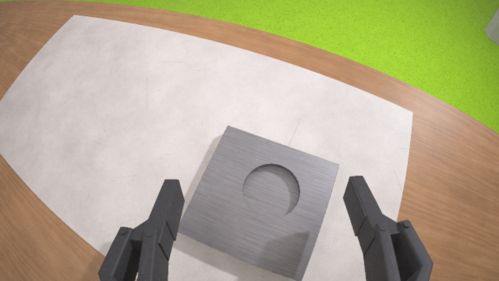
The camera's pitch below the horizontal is 64 deg.
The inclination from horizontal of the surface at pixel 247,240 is 0 deg.
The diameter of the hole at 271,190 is 43 mm.
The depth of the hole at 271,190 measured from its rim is 6 mm.
